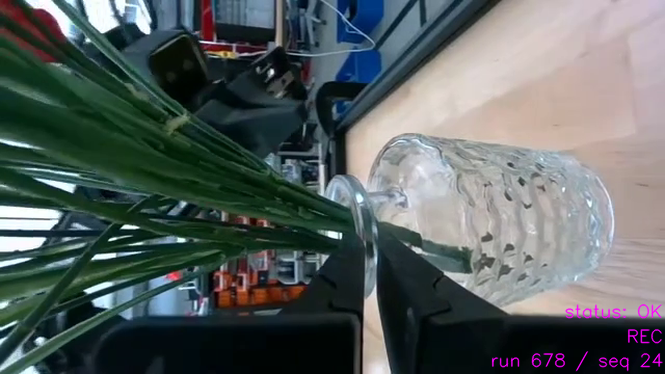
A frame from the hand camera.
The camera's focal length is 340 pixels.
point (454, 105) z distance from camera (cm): 28.1
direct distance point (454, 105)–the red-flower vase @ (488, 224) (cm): 17.5
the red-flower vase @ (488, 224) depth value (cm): 13.3
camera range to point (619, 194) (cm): 15.7
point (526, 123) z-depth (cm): 21.0
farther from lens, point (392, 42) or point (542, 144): point (392, 42)
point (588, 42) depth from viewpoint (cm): 17.1
